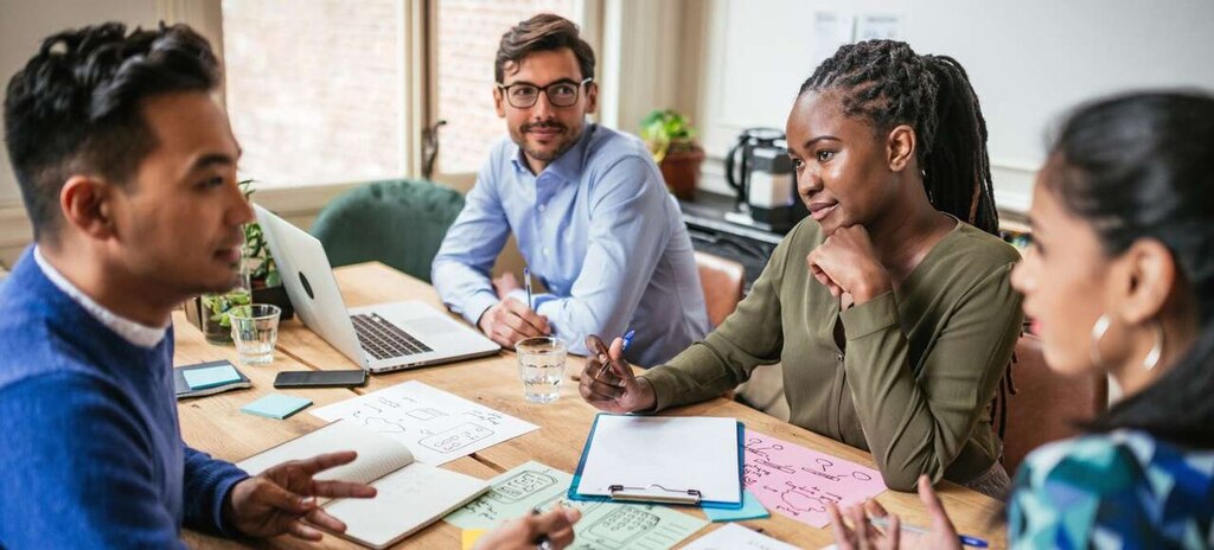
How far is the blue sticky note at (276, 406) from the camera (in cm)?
160.6
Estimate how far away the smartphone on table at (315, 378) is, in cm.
173.6
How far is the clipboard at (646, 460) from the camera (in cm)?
129.3
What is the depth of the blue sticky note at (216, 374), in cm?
172.1
